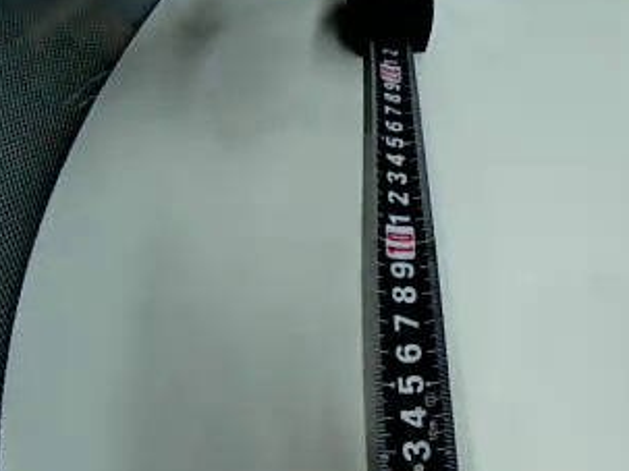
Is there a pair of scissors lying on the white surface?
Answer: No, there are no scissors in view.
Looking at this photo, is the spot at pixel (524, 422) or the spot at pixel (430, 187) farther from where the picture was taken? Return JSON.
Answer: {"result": "spot at pixel (430, 187)"}
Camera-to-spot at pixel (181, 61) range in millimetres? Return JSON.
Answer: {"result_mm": 269}
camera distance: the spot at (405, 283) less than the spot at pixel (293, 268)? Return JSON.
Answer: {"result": true}
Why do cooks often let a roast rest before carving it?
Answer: Resting helps the meat hold on to its juices when it is cut.
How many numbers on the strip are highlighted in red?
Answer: Two
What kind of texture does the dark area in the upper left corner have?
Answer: A fine, woven mesh-like texture
